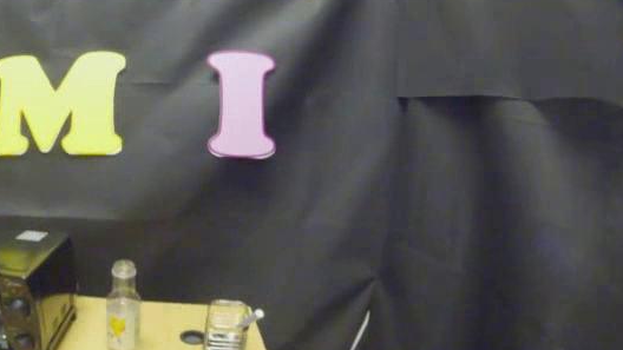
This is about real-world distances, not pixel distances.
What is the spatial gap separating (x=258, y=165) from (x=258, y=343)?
455 mm

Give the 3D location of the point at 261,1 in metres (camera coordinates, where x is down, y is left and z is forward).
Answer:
(-0.509, 0.072, 0.882)

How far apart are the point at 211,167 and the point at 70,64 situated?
454 millimetres

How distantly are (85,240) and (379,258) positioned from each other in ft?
2.565

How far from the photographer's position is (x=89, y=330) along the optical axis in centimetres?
56.2

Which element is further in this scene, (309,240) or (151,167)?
(309,240)

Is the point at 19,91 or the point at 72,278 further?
the point at 19,91

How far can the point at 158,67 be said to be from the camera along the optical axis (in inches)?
32.00

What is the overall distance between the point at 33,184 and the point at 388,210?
0.919 m

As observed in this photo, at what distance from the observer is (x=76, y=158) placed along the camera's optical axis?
75.0 centimetres

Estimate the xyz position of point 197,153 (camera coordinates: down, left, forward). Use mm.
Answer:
(-58, 259, 840)

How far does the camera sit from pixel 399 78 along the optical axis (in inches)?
39.10

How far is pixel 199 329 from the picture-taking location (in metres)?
0.675

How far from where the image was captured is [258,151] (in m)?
0.880

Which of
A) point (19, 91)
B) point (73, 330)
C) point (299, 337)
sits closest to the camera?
point (73, 330)

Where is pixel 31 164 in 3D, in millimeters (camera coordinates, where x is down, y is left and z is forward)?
(-57, 647, 709)

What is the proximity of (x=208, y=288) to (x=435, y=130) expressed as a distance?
2.381 feet

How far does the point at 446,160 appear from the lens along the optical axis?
0.853 m

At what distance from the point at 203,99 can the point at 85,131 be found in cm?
29.4

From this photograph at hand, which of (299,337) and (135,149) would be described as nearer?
(135,149)

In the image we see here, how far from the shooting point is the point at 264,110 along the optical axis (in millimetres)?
881

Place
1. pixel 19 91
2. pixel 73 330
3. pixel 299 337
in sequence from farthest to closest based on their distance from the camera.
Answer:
1. pixel 299 337
2. pixel 19 91
3. pixel 73 330

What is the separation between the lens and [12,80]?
2.251 ft
